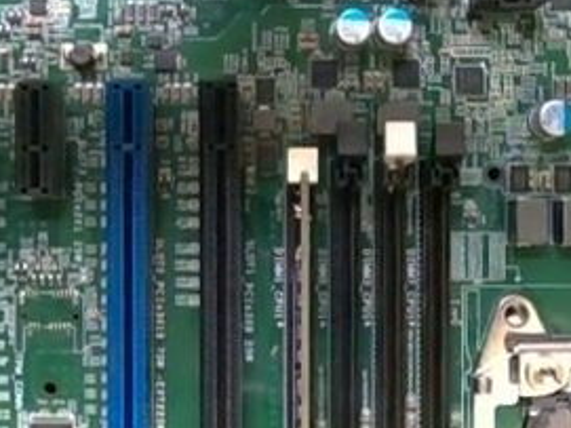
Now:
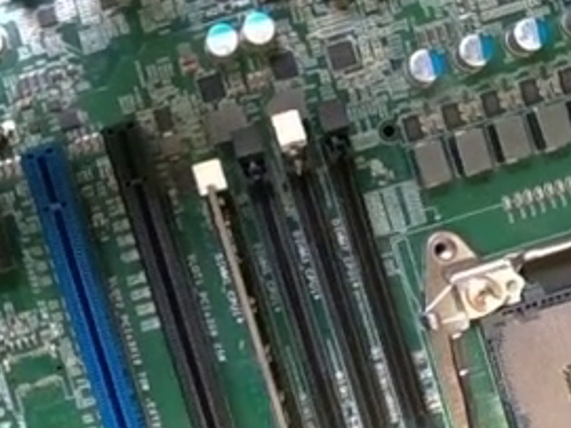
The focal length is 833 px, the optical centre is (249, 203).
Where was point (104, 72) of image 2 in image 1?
[216, 23]
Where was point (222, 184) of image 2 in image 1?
[314, 176]
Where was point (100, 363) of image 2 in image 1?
[124, 325]
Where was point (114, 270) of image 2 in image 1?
[165, 233]
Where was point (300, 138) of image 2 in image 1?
[408, 153]
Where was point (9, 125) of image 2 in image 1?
[101, 48]
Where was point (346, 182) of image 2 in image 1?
[436, 213]
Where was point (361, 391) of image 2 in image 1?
out of view
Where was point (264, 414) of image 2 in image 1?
out of view
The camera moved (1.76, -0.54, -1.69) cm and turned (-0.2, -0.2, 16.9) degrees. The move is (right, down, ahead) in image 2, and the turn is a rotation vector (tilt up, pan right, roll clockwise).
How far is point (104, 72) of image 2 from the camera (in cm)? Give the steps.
In image 1: (216, 23)
Lens distortion: small
With the camera's turn undone = (216, 23) rotated by (0.2, 0.2, -16.9) degrees = (167, 37)
Disparity in x = 167 - 104 = 63 px
Pixels from centre = 167 - 249 = -82 px
Depth = (focal length * move right - pixels from centre * move ahead) / disparity = (833 * 1.76 - (-82) * (-1.69)) / 63 = (1466.08 - 138.58) / 63 = 1327.5 / 63 = 21.1 cm
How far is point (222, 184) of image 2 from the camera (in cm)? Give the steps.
In image 1: (314, 176)
Lens distortion: small
With the camera's turn undone = (314, 176) rotated by (0.2, 0.2, -16.9) degrees = (306, 155)
Disparity in x = 306 - 222 = 84 px
Pixels from centre = 306 - 249 = 57 px
Depth = (focal length * move right - pixels from centre * move ahead) / disparity = (833 * 1.76 - 57 * (-1.69)) / 84 = (1466.08 - (-96.33)) / 84 = 1562.41 / 84 = 18.6 cm
